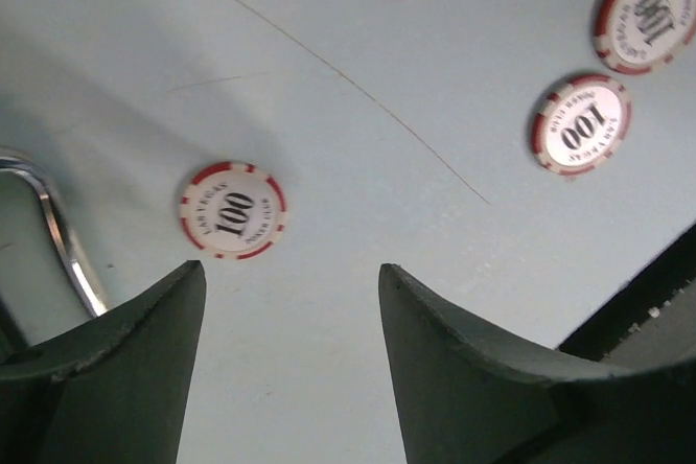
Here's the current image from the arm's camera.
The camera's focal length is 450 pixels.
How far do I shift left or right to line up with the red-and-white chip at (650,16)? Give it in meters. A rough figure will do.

0.13 meters right, approximately.

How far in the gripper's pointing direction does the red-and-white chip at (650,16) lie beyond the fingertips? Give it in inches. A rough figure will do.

Around 3 inches forward.

